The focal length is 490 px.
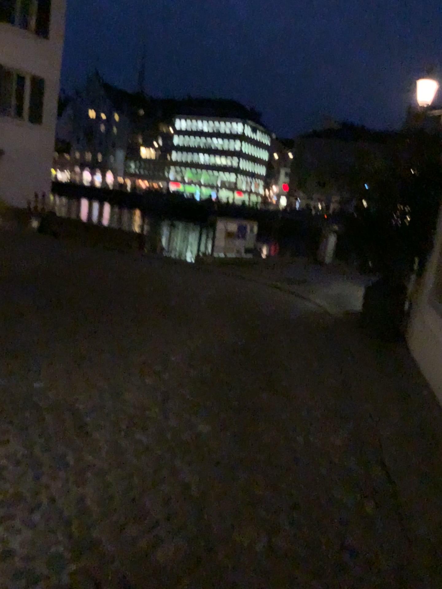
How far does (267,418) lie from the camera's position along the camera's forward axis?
341 centimetres

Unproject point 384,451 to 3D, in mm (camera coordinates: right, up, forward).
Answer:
(1062, -1054, 3184)

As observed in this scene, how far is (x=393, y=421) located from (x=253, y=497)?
1754 mm

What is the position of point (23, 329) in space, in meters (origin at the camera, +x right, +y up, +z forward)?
(-1.83, -0.38, 4.58)

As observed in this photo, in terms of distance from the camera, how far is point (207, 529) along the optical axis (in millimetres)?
2098

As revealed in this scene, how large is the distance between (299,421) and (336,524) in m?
1.19

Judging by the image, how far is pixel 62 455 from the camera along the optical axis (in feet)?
8.23

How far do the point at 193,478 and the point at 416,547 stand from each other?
108 centimetres

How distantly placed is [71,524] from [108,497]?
0.24 m

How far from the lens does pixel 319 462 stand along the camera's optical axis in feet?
9.48

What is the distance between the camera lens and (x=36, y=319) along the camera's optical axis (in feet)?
16.3

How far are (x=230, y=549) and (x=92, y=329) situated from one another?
11.0 feet

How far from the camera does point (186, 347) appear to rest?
16.1 ft

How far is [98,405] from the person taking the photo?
3189 millimetres

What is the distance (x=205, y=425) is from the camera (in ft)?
10.3

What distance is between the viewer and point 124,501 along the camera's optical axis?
2199 millimetres

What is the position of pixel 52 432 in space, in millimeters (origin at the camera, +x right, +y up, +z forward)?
(-929, -803, 2734)
